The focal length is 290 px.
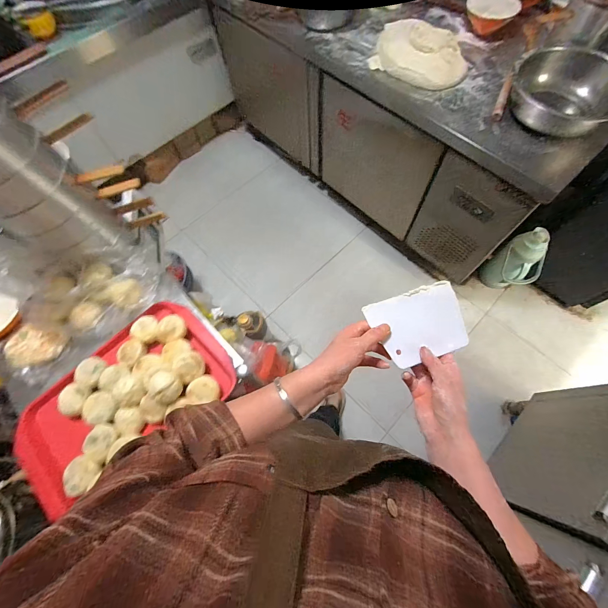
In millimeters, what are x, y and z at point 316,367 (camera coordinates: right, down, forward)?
(16, 79, 360)

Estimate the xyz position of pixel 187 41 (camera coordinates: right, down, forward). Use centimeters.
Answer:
(-63.8, -143.6, 158.0)

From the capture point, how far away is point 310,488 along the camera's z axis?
0.207m

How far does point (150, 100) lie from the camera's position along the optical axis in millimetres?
1682

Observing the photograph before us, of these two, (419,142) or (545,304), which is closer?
(419,142)

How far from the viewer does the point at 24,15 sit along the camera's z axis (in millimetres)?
1278

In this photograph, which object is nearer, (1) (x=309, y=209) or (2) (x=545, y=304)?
(2) (x=545, y=304)

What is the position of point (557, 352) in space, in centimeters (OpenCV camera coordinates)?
(122.5, 23.5, 139.3)

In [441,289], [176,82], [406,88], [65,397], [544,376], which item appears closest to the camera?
[441,289]

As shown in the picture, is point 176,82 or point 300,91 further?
point 176,82

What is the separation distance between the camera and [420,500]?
0.229 metres

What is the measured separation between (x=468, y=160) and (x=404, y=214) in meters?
0.396

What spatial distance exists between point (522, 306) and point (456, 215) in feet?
2.234

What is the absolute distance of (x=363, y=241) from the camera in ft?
5.568

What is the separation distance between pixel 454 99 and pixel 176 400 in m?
1.212

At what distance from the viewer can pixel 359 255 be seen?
1.719 metres

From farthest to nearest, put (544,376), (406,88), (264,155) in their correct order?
(264,155) → (544,376) → (406,88)

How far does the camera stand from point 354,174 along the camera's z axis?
148.6cm

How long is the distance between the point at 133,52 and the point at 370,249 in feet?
5.332

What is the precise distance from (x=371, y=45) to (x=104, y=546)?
148.6 cm

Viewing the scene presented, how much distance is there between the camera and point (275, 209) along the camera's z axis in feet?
6.379

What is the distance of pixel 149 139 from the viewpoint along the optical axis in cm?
180.0

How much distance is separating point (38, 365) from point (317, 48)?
1.414 meters
